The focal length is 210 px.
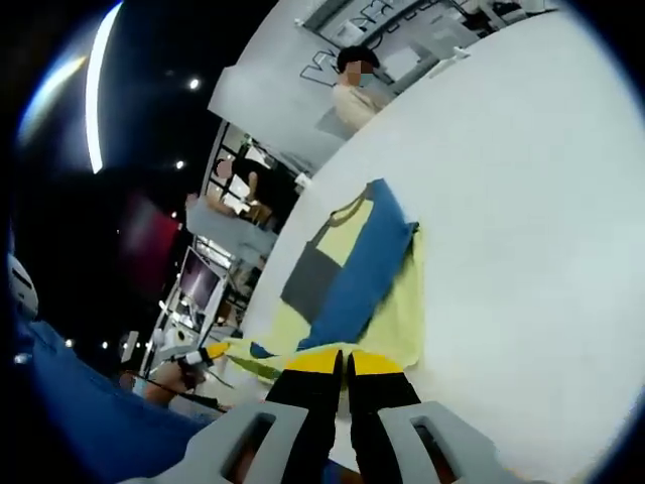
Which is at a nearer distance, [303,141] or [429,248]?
[429,248]

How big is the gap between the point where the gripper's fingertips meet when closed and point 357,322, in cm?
11.5

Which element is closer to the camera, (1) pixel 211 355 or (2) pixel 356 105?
(1) pixel 211 355

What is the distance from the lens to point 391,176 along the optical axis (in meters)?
0.393

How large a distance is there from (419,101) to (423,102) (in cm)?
4.7

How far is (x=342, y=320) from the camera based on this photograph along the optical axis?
0.261 metres

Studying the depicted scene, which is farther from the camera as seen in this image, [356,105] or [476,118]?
[356,105]

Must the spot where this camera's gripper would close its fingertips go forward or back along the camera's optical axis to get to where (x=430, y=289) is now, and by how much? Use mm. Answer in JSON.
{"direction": "forward", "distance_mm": 61}

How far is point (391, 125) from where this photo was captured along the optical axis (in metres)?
0.599

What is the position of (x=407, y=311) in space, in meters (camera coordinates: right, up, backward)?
(0.072, -0.058, -0.194)

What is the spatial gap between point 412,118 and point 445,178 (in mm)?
366

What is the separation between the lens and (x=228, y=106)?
2.221 metres

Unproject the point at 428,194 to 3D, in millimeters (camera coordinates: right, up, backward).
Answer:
(130, 79, -265)

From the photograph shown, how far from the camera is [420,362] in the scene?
0.152 metres

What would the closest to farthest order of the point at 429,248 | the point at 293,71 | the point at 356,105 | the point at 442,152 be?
the point at 429,248, the point at 442,152, the point at 356,105, the point at 293,71

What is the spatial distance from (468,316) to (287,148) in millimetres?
2977

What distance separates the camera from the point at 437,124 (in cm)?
34.6

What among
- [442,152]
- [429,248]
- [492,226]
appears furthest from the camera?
[442,152]

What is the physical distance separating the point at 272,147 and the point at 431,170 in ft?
9.399

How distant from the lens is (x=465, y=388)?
0.351 ft

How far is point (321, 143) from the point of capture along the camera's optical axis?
2607mm

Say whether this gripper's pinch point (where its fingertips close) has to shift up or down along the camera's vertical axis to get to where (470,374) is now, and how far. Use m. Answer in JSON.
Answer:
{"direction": "down", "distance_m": 0.032}

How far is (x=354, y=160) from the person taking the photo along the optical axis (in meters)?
0.712

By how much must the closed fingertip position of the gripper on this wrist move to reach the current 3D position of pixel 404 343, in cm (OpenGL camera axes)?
(5.3, -2.9, -4.8)

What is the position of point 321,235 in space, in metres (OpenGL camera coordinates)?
(-0.029, 0.039, -0.512)

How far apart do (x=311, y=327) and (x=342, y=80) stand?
1.292 metres

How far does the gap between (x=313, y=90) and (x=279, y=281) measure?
2.621 metres
